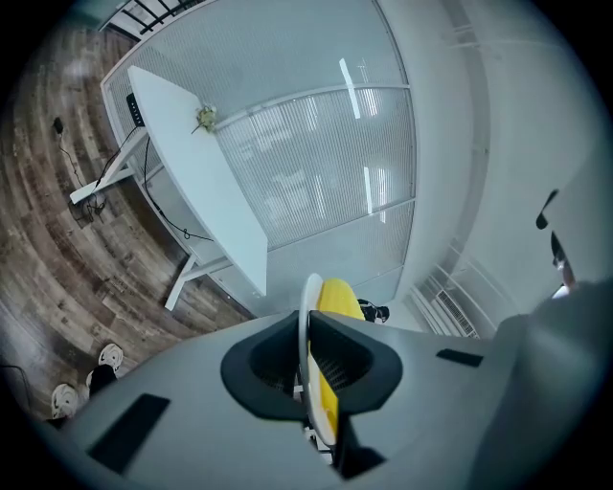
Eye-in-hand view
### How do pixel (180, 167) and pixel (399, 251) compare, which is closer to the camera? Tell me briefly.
Pixel (180, 167), by the look of it.

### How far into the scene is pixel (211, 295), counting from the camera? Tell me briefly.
Roughly 135.8cm.

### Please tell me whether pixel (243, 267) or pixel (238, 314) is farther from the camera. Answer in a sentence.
It would be pixel (238, 314).

